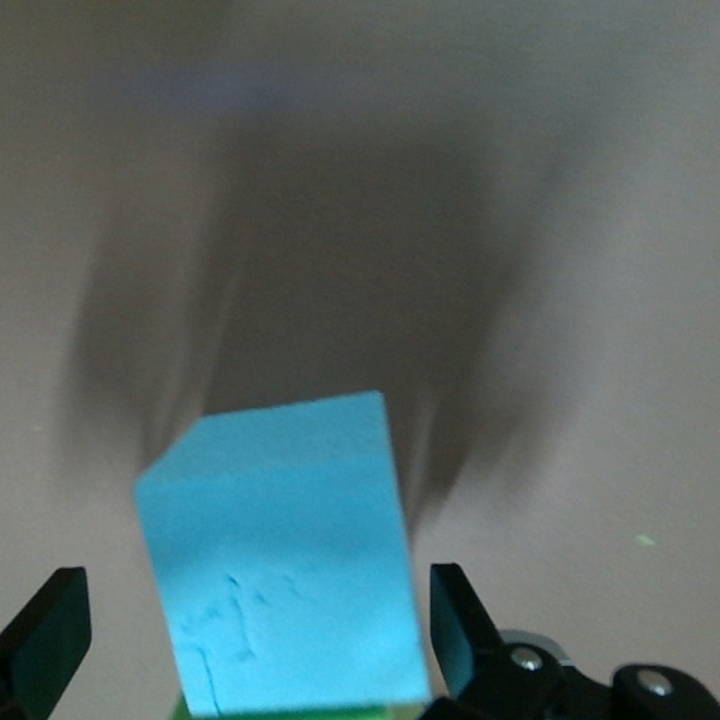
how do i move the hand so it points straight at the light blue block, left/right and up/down 0.4 centimeters right, 3.1 centimeters up
